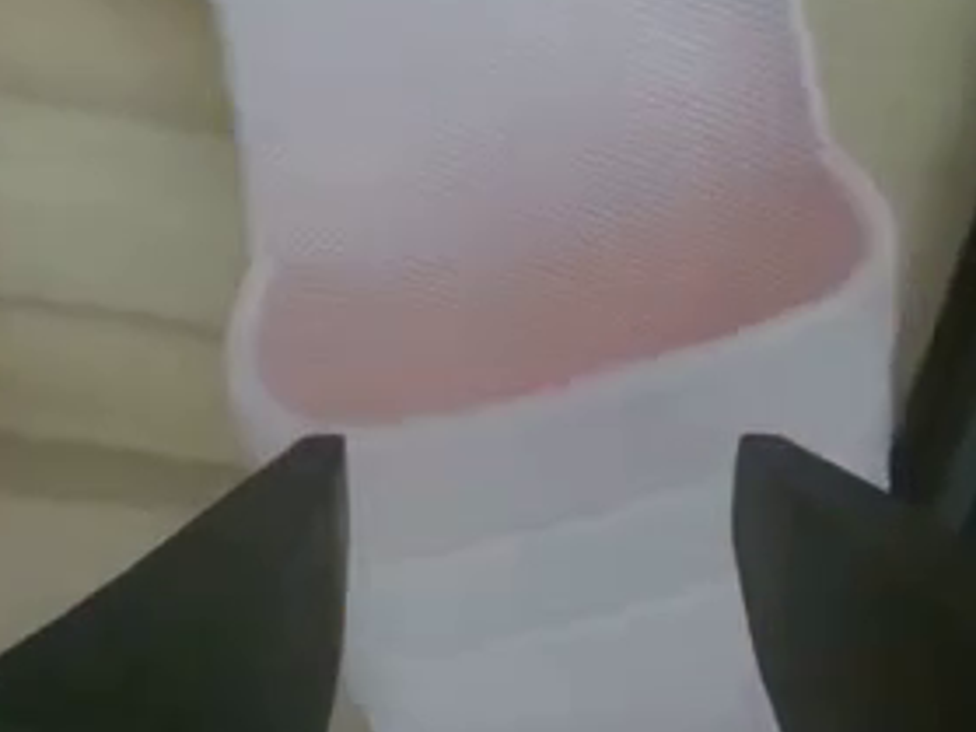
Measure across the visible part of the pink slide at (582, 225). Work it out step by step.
Real size ~ 10.0 cm
Opposite edges: (249, 265), (871, 192)
Size in the image = sqrt((871 - 249)**2 + (265 - 192)**2) = 626 px
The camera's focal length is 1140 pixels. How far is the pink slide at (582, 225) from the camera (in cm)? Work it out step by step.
Distance = focal length * real size / size in the image = 1140 * 10.0 / 626 = 18.2 cm
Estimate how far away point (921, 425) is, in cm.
23.4
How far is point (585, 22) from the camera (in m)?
0.179
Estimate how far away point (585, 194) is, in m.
0.183
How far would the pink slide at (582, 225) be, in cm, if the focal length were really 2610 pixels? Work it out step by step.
Distance = focal length * real size / size in the image = 2610 * 10.0 / 626 = 41.7 cm
